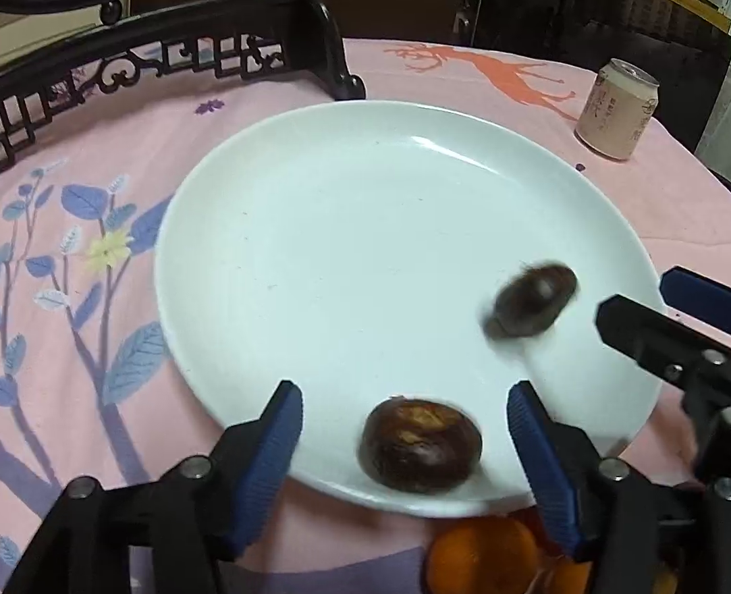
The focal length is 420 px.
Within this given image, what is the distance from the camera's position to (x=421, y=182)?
0.253 m

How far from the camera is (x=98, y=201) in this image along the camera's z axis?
223 millimetres

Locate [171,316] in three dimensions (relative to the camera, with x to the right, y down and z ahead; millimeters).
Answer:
(-73, 8, 144)

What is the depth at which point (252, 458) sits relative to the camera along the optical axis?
0.083 meters

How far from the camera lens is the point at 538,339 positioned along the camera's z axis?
18.9 cm

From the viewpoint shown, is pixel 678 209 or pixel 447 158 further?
pixel 678 209

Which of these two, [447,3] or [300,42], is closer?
[300,42]

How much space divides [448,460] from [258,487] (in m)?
0.064

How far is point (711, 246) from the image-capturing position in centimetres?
26.3

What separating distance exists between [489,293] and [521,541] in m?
0.125

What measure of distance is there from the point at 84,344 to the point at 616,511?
8.27 inches

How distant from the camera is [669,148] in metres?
0.374

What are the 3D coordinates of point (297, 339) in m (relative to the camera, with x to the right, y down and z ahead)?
(-0.030, 0.019, 0.179)

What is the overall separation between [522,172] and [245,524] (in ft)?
0.849

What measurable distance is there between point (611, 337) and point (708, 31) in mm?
1689

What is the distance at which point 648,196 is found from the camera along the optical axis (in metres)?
0.299

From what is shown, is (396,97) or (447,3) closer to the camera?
(396,97)

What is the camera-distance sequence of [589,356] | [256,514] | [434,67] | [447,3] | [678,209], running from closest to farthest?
[256,514] → [589,356] → [678,209] → [434,67] → [447,3]

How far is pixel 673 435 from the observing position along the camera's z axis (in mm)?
163

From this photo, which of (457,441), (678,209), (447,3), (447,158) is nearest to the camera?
(457,441)

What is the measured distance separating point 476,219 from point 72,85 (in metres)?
0.324

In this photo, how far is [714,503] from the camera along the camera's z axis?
0.170ft

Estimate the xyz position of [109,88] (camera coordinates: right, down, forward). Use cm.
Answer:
(-21.1, -16.3, 25.6)
